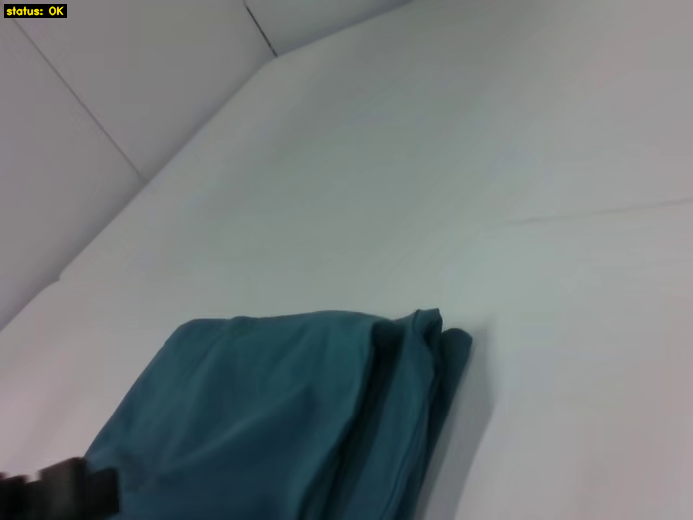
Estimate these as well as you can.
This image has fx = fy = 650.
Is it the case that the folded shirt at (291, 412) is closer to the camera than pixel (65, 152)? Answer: yes
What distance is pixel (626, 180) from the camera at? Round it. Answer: about 43 cm
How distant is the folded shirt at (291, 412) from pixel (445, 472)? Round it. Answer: about 10 cm
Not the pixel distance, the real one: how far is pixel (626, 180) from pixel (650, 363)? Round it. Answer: about 16 cm
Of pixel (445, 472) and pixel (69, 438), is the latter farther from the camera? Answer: yes
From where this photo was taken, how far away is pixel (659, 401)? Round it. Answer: about 30 cm
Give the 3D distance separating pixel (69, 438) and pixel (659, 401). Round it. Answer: about 46 cm
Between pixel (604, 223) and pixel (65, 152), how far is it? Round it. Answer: about 81 cm
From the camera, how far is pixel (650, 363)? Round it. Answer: about 32 cm
